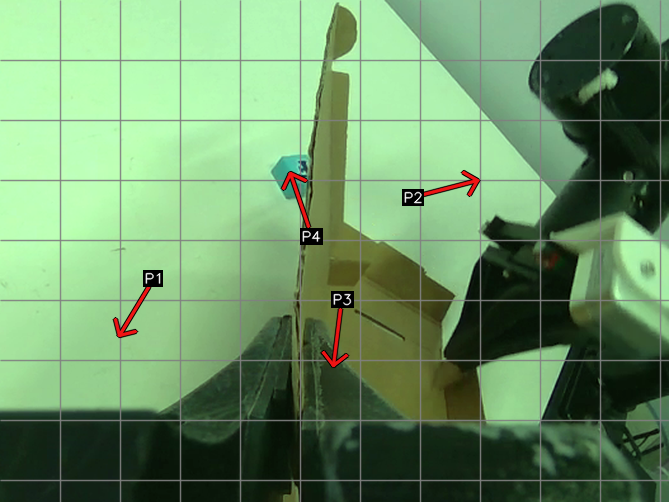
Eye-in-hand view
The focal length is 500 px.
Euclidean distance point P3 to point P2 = 546 mm
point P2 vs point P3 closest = point P3
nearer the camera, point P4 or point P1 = point P1
